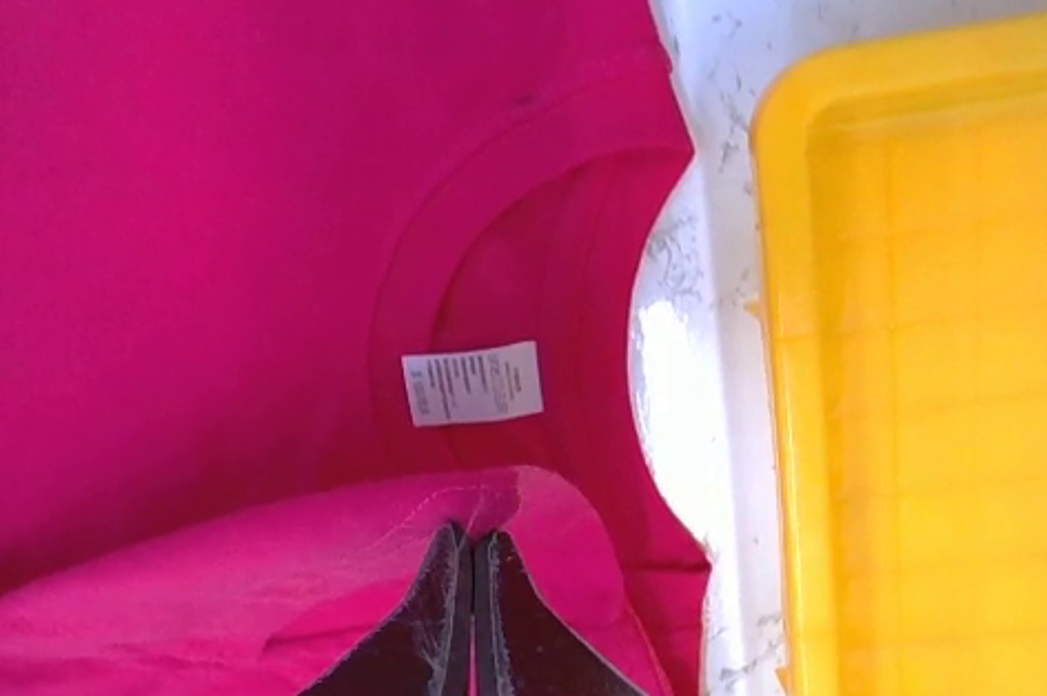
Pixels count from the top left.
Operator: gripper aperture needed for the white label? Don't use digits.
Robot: twenty-three millimetres
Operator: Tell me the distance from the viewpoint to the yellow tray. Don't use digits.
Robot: two hundred fifty-one millimetres
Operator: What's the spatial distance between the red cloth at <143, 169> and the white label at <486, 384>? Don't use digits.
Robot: one hundred twenty-seven millimetres
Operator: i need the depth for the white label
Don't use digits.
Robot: two hundred eighty-two millimetres
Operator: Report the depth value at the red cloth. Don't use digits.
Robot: two hundred seventy millimetres
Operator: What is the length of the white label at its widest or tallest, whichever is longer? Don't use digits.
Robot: forty-three millimetres
